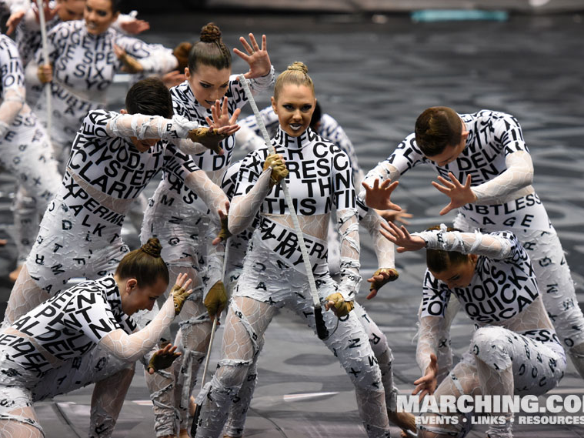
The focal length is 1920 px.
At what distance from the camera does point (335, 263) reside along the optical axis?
13983 millimetres

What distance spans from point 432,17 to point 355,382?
122 ft

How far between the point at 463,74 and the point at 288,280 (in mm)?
24268

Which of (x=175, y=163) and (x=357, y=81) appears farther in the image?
(x=357, y=81)

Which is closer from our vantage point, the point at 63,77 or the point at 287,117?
the point at 287,117

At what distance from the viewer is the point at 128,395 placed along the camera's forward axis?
1117cm

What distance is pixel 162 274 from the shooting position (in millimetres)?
8643

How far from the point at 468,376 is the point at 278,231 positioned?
1.53m

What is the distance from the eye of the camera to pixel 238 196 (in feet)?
29.0

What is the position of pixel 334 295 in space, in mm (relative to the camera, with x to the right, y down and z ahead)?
(186, 334, 8414)

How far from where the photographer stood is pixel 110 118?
360 inches

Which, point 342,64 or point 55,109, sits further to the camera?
point 342,64

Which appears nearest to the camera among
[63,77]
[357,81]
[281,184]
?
[281,184]

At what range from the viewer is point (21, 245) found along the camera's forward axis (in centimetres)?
1495

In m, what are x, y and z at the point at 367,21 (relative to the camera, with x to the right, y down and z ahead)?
(1.75, -4.58, 44.40)

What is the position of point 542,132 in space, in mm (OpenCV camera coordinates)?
(3286, -1132, 25177)

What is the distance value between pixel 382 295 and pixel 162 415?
5219 mm

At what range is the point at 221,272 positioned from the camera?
389 inches

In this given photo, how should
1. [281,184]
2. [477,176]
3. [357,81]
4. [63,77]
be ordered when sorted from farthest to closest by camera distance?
[357,81]
[63,77]
[477,176]
[281,184]

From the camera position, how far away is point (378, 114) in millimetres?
26949

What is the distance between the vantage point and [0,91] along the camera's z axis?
13382 mm

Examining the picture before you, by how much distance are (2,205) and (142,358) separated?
9406 mm

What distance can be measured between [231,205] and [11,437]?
4.94 feet
